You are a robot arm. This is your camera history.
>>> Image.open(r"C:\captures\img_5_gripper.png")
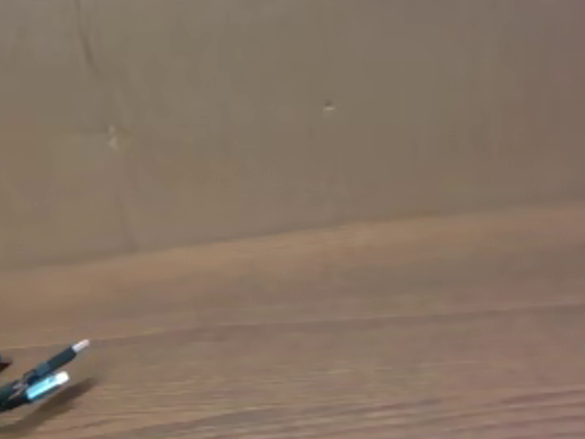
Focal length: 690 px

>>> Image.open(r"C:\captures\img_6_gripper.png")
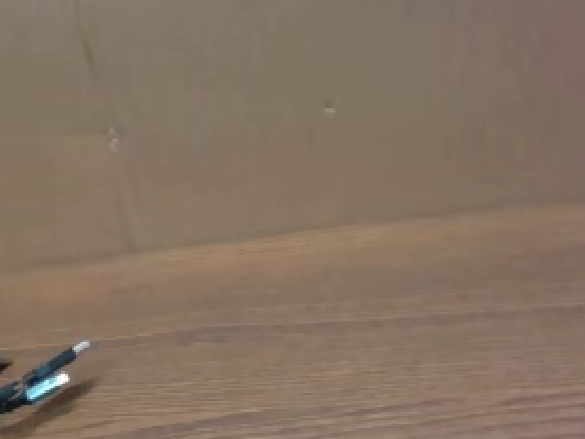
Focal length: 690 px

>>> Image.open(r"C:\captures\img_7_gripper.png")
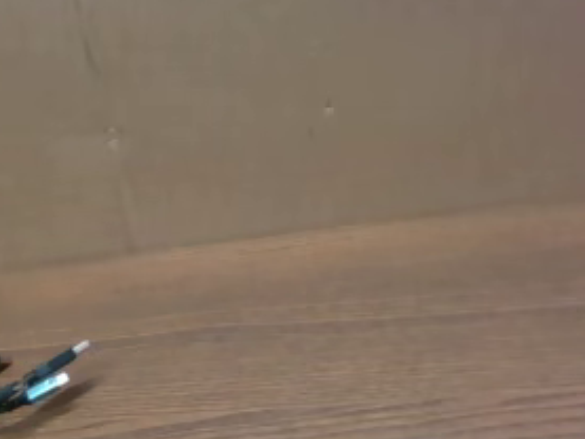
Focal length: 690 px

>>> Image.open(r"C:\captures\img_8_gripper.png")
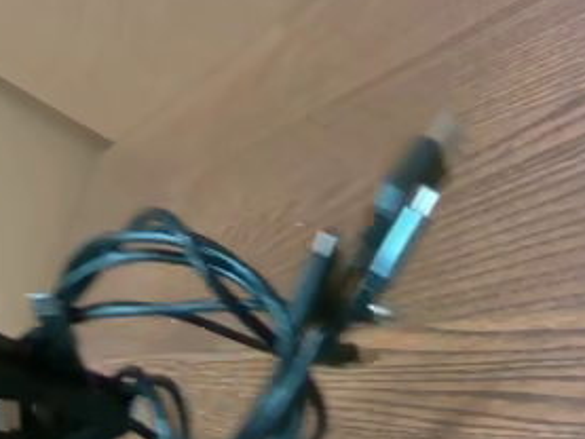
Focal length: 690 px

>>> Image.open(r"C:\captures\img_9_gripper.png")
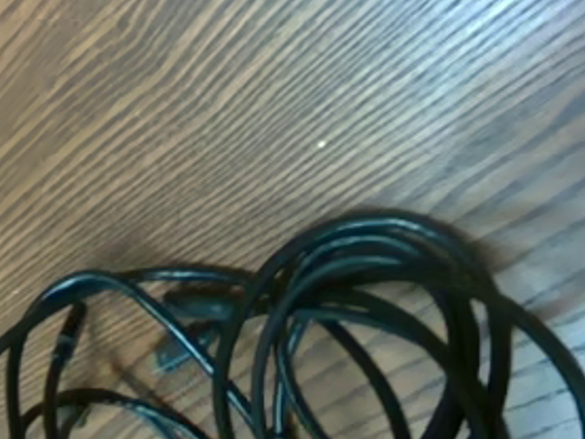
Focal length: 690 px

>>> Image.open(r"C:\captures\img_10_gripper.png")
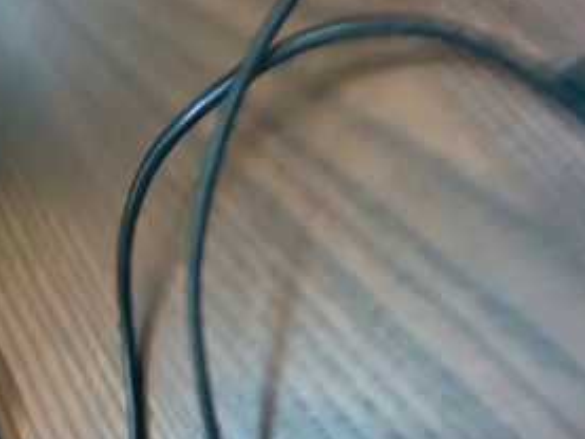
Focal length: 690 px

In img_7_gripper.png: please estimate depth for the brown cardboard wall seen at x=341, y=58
58.3 centimeters
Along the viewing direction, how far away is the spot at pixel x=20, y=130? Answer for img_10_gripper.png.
25.7 centimeters
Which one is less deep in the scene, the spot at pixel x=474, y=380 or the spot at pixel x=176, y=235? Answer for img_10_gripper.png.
the spot at pixel x=474, y=380
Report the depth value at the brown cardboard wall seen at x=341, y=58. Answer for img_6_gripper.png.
58.3 centimeters
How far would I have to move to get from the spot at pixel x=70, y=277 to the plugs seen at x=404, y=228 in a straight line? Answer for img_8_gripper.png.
12.5 centimeters
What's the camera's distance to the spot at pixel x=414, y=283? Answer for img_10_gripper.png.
17.9 centimeters
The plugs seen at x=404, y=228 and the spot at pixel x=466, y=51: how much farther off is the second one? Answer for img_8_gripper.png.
28.0 centimeters
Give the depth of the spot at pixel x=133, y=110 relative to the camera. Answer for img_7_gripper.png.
59.7 centimeters
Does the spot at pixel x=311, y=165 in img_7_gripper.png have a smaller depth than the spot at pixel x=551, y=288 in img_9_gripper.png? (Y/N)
N
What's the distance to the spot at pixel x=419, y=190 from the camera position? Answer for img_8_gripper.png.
20.3 centimeters
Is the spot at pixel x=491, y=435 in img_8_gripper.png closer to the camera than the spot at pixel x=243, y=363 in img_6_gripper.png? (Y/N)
Y
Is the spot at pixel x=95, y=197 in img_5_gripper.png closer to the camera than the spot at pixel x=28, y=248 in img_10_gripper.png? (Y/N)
N
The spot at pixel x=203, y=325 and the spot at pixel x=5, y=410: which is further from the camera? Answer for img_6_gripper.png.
the spot at pixel x=203, y=325
